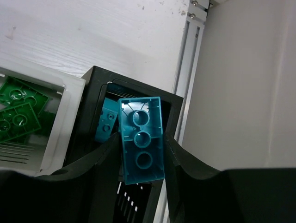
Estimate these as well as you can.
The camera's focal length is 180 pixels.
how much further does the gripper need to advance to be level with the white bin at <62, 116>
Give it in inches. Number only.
0.7

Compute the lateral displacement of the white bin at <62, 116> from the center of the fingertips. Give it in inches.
2.7 left

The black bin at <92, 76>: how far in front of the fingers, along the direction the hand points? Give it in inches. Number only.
2.0

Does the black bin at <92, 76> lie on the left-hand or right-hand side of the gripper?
left

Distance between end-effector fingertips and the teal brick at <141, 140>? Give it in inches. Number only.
0.4

